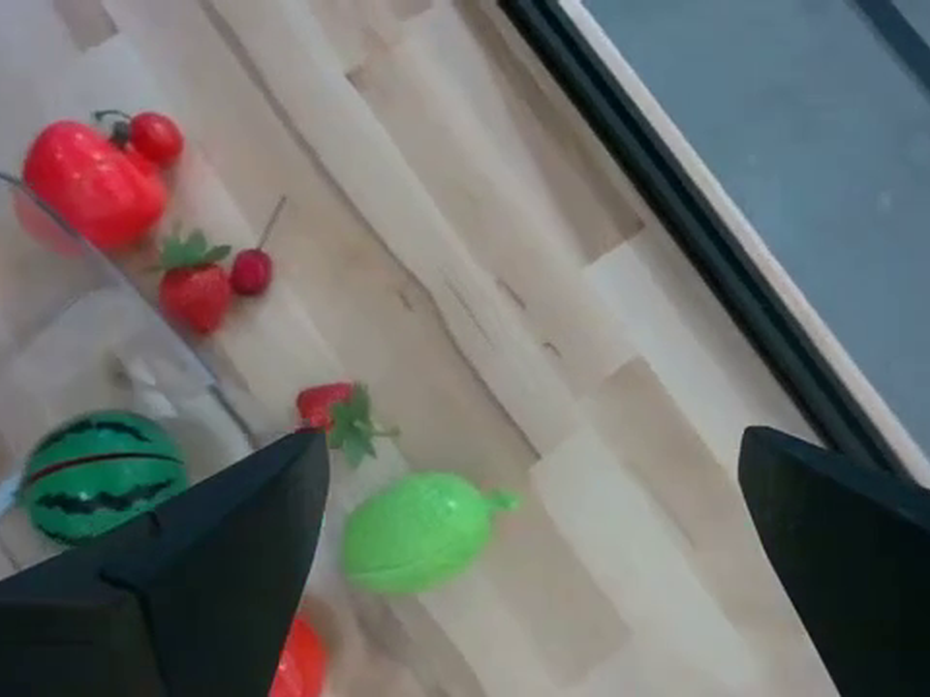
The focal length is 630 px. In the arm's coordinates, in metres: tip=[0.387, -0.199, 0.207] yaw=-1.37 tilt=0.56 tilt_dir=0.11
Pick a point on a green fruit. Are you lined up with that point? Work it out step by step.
Green fruit: pixel (421, 525)
Going straight down, the gripper lands at: (494, 463)
Offset right in the image ≈ -0.033 m
Offset up in the image ≈ -0.026 m
Image right, in the arm's axes = (cos(yaw), sin(yaw)) = (cos(-1.37), sin(-1.37)) = (0.199, -0.980)
Image up, in the arm's axes = (-sin(yaw), cos(yaw)) = (0.980, 0.199)
Move = offset right · image right + offset up · image up = -0.033 · (0.199, -0.980) + (-0.026) · (0.980, 0.199) = (-0.032, 0.027) m
Goal = tip + move = (0.387, -0.199) + (-0.032, 0.027) = (0.355, -0.172) m
Length of the move = √((-0.032)² + 0.027²) = 0.042 m
Lined up (within 0.02 m)? 0.042 ≥ 0.02, so no
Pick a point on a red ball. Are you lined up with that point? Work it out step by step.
Red ball: pixel (305, 657)
Going straight down, the gripper lands at: (494, 463)
Offset right in the image ≈ -0.082 m
Offset up in the image ≈ -0.081 m
Image right, in the arm's axes = (cos(yaw), sin(yaw)) = (cos(-1.37), sin(-1.37)) = (0.199, -0.980)
Image up, in the arm's axes = (-sin(yaw), cos(yaw)) = (0.980, 0.199)
Move = offset right · image right + offset up · image up = -0.082 · (0.199, -0.980) + (-0.081) · (0.980, 0.199) = (-0.096, 0.064) m
Goal = tip + move = (0.387, -0.199) + (-0.096, 0.064) = (0.291, -0.135) m
Length of the move = √((-0.096)² + 0.064²) = 0.115 m
Lined up (within 0.02 m)? 0.115 ≥ 0.02, so no
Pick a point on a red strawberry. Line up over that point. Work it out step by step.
Red strawberry: pixel (196, 297)
Going straight down, the gripper lands at: (494, 463)
Offset right in the image ≈ -0.143 m
Offset up in the image ≈ 0.077 m
Image right, in the arm's axes = (cos(yaw), sin(yaw)) = (cos(-1.37), sin(-1.37)) = (0.199, -0.980)
Image up, in the arm's axes = (-sin(yaw), cos(yaw)) = (0.980, 0.199)
Move = offset right · image right + offset up · image up = -0.143 · (0.199, -0.980) + 0.077 · (0.980, 0.199) = (0.047, 0.155) m
Goal = tip + move = (0.387, -0.199) + (0.047, 0.155) = (0.434, -0.044) m
Length of the move = √(0.047² + 0.155²) = 0.162 m
Already lined up (within 0.02 m)? 0.162 ≥ 0.02, so no
